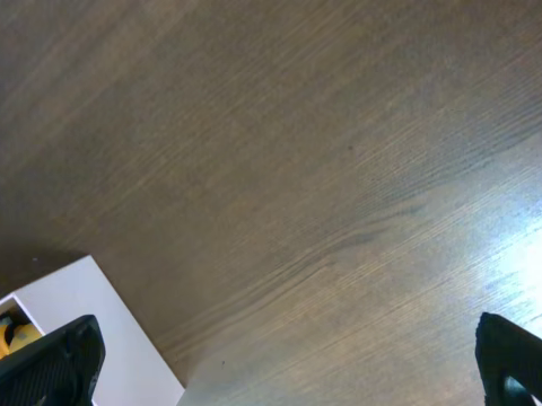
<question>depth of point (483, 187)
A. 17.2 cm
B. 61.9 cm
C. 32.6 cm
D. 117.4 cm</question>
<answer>C</answer>
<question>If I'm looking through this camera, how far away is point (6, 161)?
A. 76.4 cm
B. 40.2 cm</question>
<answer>B</answer>
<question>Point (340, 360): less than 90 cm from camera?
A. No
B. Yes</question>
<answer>B</answer>
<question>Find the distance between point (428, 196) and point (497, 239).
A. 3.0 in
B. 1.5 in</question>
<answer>A</answer>
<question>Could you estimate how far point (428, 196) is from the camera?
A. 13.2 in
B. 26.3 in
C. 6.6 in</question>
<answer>A</answer>
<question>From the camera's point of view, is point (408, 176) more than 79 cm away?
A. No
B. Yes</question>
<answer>A</answer>
